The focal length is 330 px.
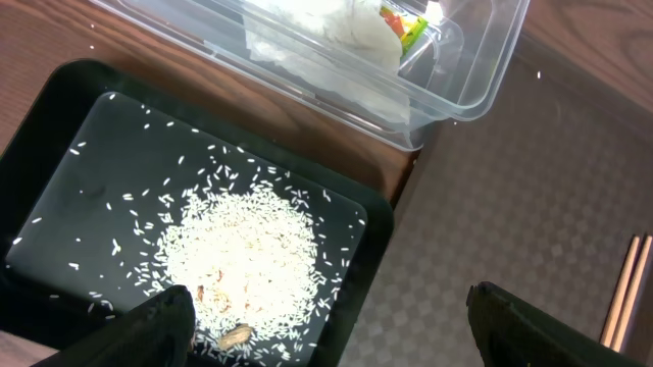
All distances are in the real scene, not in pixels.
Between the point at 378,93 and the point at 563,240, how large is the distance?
0.249 m

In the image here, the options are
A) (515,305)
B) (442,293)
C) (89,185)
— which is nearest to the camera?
(515,305)

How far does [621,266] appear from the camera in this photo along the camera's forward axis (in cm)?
34.2

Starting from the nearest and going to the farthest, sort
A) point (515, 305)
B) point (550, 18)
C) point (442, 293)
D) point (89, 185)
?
point (515, 305) → point (89, 185) → point (442, 293) → point (550, 18)

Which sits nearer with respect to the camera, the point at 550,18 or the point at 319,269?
the point at 319,269

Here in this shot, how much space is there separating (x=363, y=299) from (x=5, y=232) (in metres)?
0.277

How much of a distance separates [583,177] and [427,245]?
7.46 inches

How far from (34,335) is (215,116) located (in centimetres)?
20.2

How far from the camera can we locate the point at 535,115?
339mm

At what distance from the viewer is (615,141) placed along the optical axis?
1.160 feet

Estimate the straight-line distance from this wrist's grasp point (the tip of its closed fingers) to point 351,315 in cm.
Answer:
19.2

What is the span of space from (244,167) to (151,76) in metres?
0.110

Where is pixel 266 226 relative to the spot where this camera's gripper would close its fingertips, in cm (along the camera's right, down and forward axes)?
(-5.2, 0.2, 18.8)

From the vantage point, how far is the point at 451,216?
31.3cm

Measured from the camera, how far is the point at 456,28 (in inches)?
11.89

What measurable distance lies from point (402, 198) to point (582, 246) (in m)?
0.200

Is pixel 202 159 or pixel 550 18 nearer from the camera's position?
pixel 202 159

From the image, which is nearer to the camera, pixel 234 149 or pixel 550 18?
pixel 234 149

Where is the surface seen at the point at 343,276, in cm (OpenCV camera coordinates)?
(1.3, 8.1, 29.1)

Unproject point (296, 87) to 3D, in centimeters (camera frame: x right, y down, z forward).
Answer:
(-2.8, -8.6, 29.2)

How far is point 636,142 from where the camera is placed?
358mm

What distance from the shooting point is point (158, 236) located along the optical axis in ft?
0.876

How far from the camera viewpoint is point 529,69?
34.1cm

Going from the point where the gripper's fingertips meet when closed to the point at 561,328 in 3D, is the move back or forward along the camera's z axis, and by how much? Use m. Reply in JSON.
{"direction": "back", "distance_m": 0.030}

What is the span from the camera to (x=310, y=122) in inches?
11.77

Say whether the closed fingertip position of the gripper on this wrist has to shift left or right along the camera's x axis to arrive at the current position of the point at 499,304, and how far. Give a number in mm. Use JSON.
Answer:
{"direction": "right", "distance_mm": 42}

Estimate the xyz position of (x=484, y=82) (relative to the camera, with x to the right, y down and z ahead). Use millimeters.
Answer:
(105, -69, 222)
